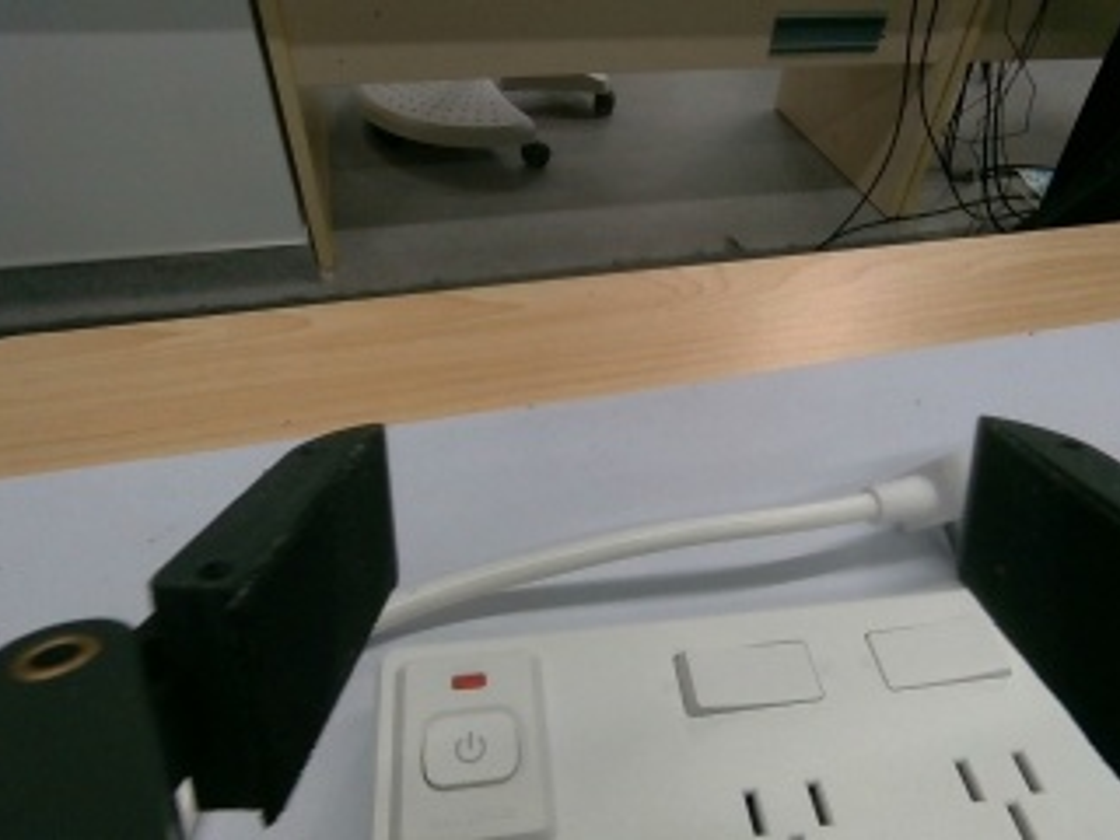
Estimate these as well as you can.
A lid slides in horizontally and hides the power button at (470, 743) only after hiding the power strip. From which side of the image does it enter: left or right?
right
To push the switch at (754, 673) toward the power button at (470, 743), should I put my hand on the right or left side of the switch, as seen from the camera?
right
Which direction, left or right, would you tug the power strip to get it nearer the middle of the image?
left
